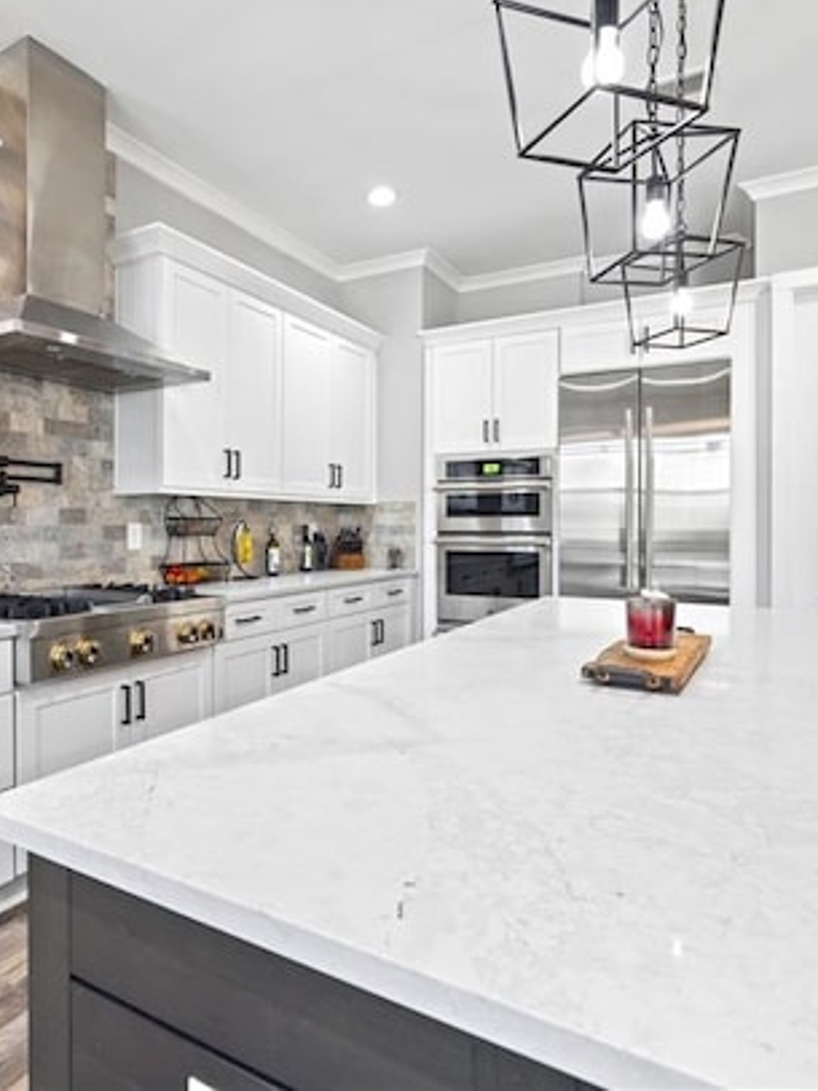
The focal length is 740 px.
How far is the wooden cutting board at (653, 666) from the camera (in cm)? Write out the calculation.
Edges: (583, 664), (703, 664)
Real size ≈ 21.4 cm
Apparent size = 703 − 583 = 120 px
Depth = focal length × real size / apparent size = 740 × 21.4 / 120 = 132.0 cm
